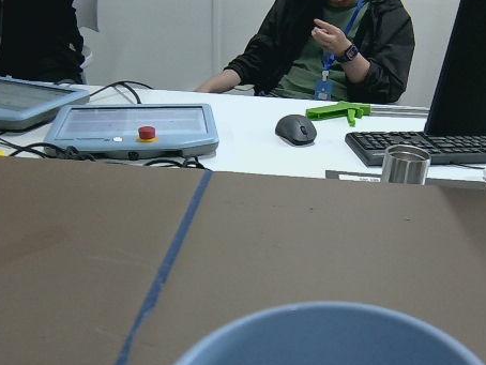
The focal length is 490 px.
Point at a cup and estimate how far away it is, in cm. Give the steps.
Location: (405, 163)
Edge pixels: (382, 162), (428, 165)
Size in pixels = √((428 - 382)² + (165 - 162)²) = 46 px
Physical size ≈ 5.6 cm
Depth = focal length · physical size / size in pixels = 490 · 5.6 / 46 = 59.7 cm
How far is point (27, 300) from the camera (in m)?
0.373
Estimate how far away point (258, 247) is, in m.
0.455
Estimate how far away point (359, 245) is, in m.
0.467
